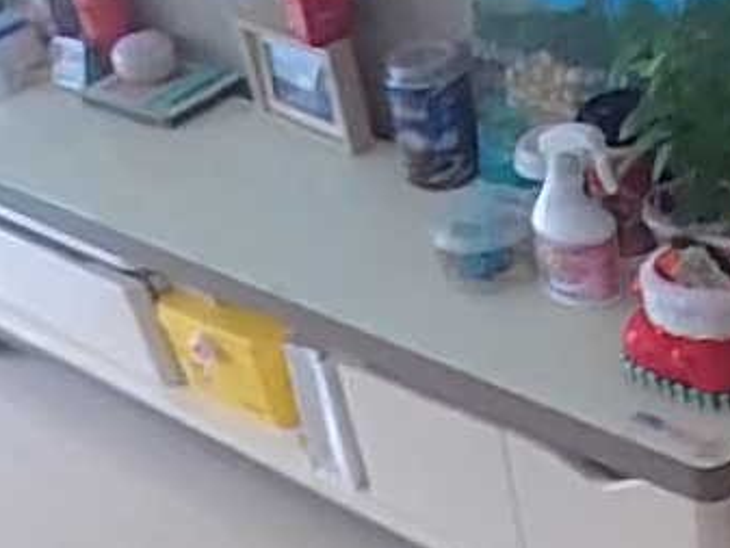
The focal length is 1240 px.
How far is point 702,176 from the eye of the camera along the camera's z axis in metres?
1.128

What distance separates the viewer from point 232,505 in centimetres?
171.1

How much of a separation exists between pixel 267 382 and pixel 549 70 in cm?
57.4

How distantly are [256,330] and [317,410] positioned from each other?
0.141 m

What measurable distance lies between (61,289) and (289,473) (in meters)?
0.444

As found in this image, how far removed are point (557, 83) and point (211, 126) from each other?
565mm

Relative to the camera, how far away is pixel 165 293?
172.8cm

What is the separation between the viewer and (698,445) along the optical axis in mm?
1083

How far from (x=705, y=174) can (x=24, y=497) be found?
126.8cm

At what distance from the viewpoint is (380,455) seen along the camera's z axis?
4.859 ft

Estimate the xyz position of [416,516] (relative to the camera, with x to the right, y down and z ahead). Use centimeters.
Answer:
(6.2, 28.9, 147.0)

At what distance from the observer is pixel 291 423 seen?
5.490 feet

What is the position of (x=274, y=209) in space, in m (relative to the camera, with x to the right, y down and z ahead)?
(-0.120, -0.087, 1.730)

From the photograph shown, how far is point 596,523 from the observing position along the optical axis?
1236 millimetres

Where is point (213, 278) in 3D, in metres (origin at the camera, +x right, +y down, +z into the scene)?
(-0.171, 0.006, 1.471)

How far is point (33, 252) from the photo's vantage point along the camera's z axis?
1838mm

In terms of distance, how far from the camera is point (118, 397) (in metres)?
1.840
